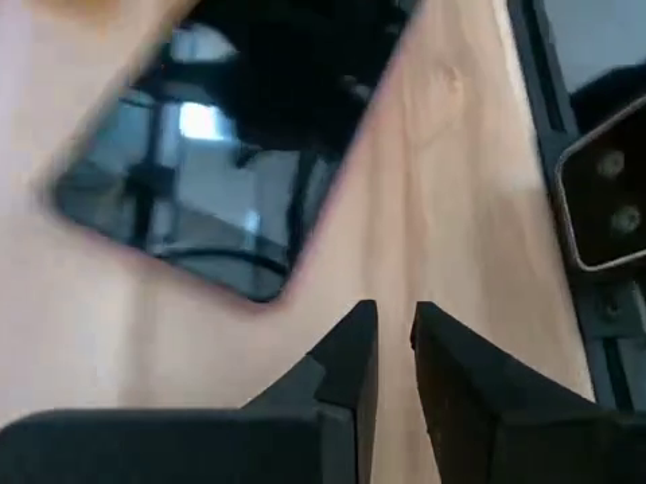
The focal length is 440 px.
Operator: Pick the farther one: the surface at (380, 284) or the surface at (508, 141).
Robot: The surface at (508, 141) is the farther one.
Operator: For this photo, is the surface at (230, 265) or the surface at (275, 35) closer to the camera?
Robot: The closer one is the surface at (230, 265).
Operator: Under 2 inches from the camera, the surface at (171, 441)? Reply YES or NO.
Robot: YES
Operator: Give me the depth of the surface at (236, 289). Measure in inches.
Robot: That's 5.0 inches.
